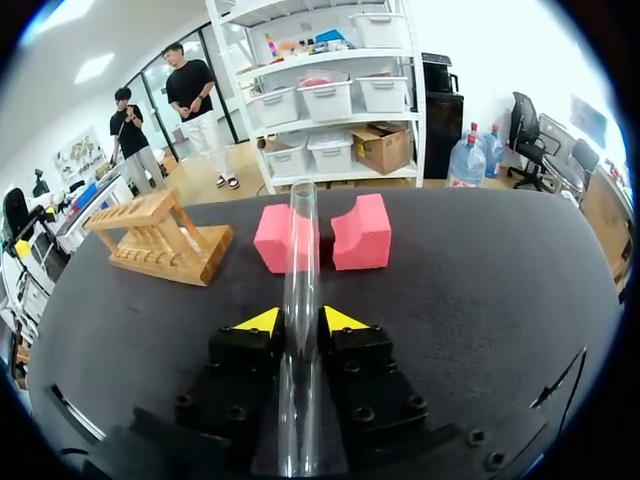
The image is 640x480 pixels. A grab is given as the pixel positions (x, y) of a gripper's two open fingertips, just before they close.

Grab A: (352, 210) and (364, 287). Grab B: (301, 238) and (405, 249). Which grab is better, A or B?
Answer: A

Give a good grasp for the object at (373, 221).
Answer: [[320, 245], [397, 238]]

